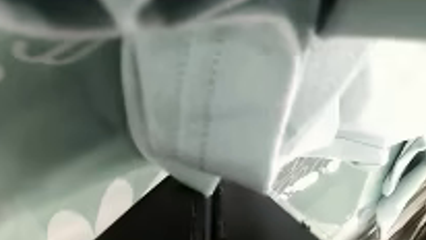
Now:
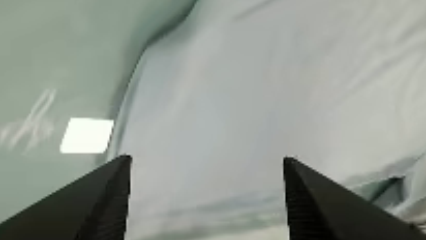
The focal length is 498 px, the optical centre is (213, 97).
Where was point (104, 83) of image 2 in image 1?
out of view
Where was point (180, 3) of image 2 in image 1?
out of view
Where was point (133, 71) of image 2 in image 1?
out of view
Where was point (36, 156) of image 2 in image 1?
out of view
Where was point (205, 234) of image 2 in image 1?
out of view
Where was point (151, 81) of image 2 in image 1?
out of view
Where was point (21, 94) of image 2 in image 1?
out of view
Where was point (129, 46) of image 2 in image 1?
out of view
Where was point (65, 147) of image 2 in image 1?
out of view
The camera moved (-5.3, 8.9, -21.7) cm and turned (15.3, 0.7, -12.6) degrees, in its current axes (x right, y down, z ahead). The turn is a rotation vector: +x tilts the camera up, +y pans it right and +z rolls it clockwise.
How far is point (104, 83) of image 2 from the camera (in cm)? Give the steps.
Match in image 1: out of view, so can't triangulate
Depth by eye ~ 31.1 cm
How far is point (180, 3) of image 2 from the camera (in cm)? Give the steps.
Match in image 1: out of view, so can't triangulate
Depth by eye ~ 31.3 cm
